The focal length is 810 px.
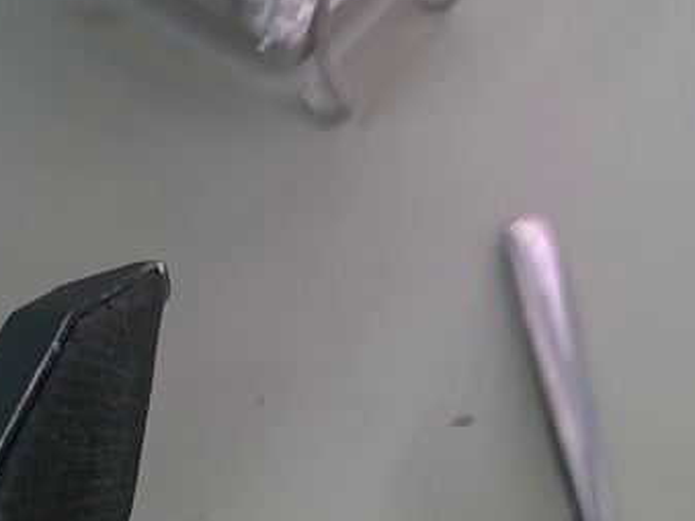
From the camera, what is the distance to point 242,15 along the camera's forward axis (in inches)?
8.40

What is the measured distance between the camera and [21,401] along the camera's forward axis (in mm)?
66

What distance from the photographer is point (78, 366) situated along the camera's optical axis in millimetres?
75

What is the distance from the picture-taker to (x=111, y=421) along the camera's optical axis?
8.0 centimetres

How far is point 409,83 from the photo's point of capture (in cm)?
24.6

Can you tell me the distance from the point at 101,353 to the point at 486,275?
14.4 centimetres

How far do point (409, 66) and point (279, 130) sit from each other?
0.048 m

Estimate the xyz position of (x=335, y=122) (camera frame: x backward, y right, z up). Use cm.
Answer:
(-23.6, -0.4, 4.1)

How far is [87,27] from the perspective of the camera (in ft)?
0.811

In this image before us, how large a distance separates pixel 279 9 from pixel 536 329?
0.106 m

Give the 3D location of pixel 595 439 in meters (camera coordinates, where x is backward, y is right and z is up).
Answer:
(-0.186, 0.056, -0.041)

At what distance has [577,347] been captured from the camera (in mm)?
199

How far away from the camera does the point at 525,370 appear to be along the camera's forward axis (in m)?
0.197

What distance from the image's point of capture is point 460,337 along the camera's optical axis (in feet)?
0.659

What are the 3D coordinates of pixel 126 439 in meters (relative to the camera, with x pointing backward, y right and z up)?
(-0.083, -0.023, -0.018)
